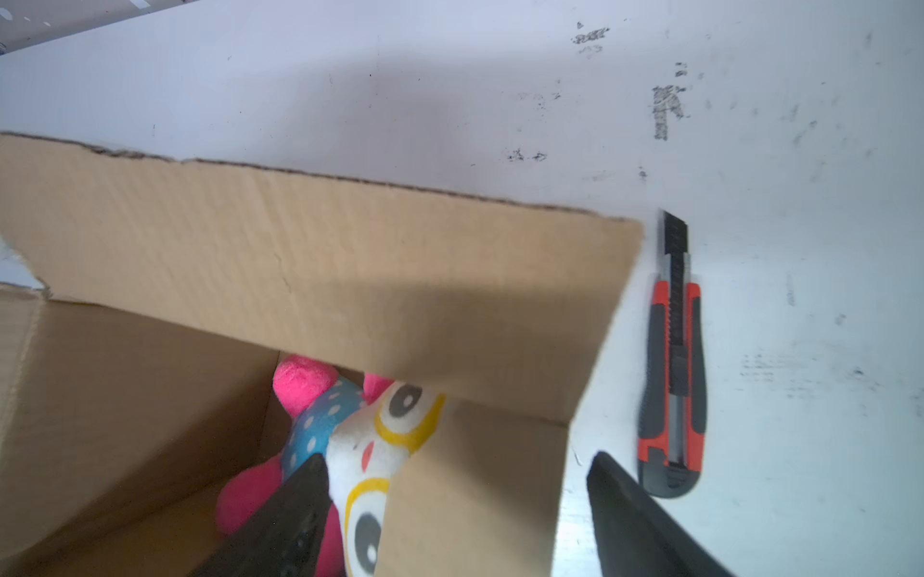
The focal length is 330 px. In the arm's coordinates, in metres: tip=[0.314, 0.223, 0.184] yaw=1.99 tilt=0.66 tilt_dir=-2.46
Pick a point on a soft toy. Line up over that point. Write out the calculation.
Soft toy: at (319, 397)
Spot straight below the gripper: (500, 388)
Error right in the image ≈ -0.124 m
Error up in the image ≈ -0.002 m
Image right, in the arm's axes = (cos(yaw), sin(yaw)) = (cos(1.99), sin(1.99)) = (-0.407, 0.913)
Image up, in the arm's axes = (-sin(yaw), cos(yaw)) = (-0.913, -0.407)
Move = error right * image right + error up * image up = -0.124 * (-0.407, 0.913) + (-0.002) * (-0.913, -0.407) = (0.052, -0.112) m
Goal = tip + move = (0.314, 0.223) + (0.052, -0.112) = (0.366, 0.111) m
Length of the move = sqrt(0.052^2 + (-0.112)^2) = 0.123 m
Lined up before moving (within 0.02 m)? 0.123 >= 0.02, so no
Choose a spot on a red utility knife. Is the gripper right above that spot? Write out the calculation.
Red utility knife: at (672, 421)
Spot straight below the gripper: (500, 388)
Error right in the image ≈ 0.120 m
Error up in the image ≈ -0.018 m
Image right, in the arm's axes = (cos(yaw), sin(yaw)) = (cos(1.99), sin(1.99)) = (-0.407, 0.913)
Image up, in the arm's axes = (-sin(yaw), cos(yaw)) = (-0.913, -0.407)
Move = error right * image right + error up * image up = 0.120 * (-0.407, 0.913) + (-0.018) * (-0.913, -0.407) = (-0.032, 0.117) m
Goal = tip + move = (0.314, 0.223) + (-0.032, 0.117) = (0.282, 0.340) m
Length of the move = sqrt((-0.032)^2 + 0.117^2) = 0.121 m
Lined up (within 0.02 m)? 0.121 >= 0.02, so no
